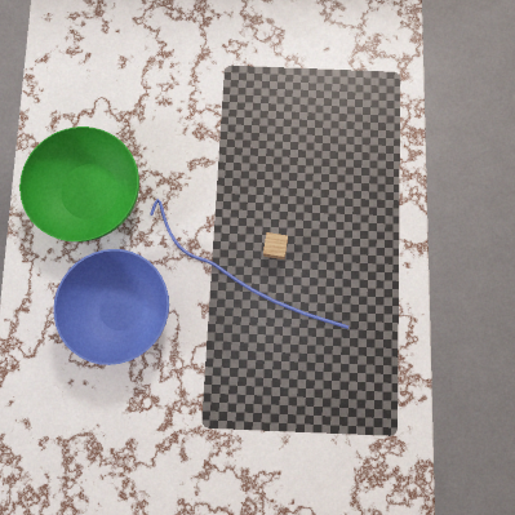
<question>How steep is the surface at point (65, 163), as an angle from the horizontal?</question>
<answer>32 deg</answer>
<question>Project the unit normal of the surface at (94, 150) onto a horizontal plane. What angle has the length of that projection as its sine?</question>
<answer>36 deg</answer>
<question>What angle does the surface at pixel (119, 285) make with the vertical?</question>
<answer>83 deg</answer>
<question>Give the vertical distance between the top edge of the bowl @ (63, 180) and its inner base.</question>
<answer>53 millimetres</answer>
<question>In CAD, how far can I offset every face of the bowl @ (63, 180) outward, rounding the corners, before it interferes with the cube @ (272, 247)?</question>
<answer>198 millimetres</answer>
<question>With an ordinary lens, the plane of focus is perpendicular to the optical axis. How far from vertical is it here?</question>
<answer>81 deg</answer>
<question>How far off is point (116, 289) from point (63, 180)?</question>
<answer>192 millimetres</answer>
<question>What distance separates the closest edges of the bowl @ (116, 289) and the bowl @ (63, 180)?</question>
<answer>20 millimetres</answer>
